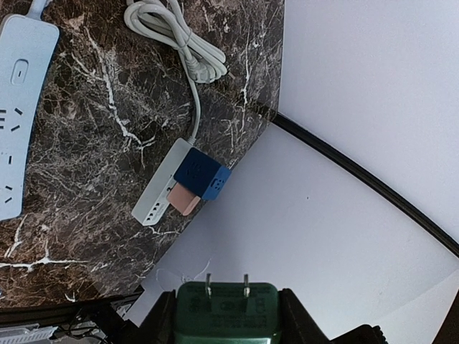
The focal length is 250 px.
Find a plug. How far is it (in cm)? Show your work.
Location: (199, 173)
Endpoints: (182, 162), (222, 188)
Size in pixels = √((222 − 182)² + (188 − 162)²) = 48 px
Actual size ≈ 7.7 cm
Distance = focal length × actual size / size in pixels = 250 × 7.7 / 48 = 40.1 cm
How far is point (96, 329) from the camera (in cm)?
48.9
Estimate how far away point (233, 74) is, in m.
0.407
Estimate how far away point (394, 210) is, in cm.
68.3
